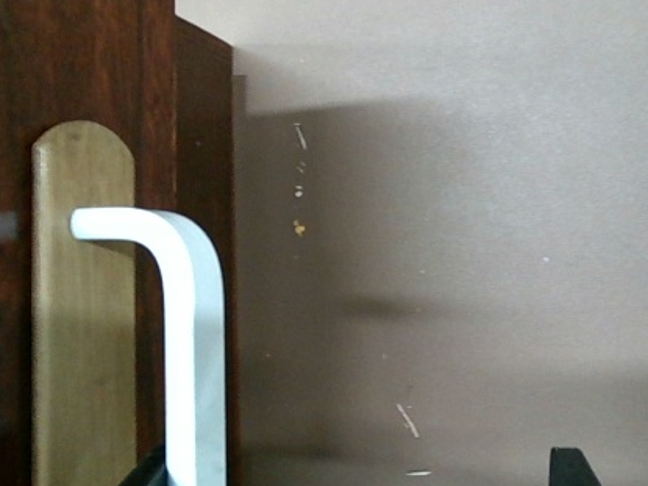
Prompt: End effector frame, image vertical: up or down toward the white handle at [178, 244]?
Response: Up.

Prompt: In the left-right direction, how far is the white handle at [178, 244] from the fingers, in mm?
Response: 42mm to the left.

